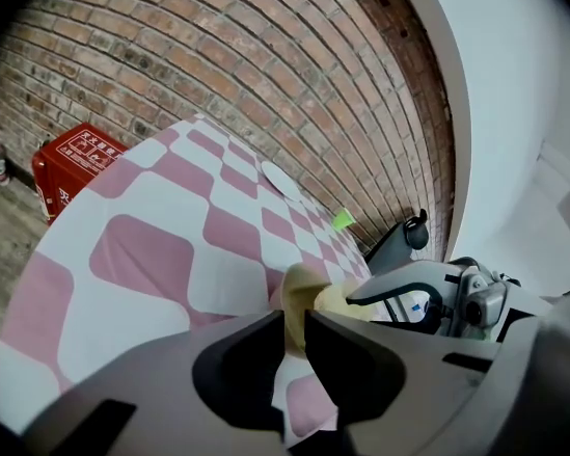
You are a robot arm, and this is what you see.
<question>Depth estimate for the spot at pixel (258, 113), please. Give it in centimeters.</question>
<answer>42 cm</answer>
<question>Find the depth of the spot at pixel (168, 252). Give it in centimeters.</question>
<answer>14 cm</answer>
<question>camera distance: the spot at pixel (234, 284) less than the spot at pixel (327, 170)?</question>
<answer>yes</answer>
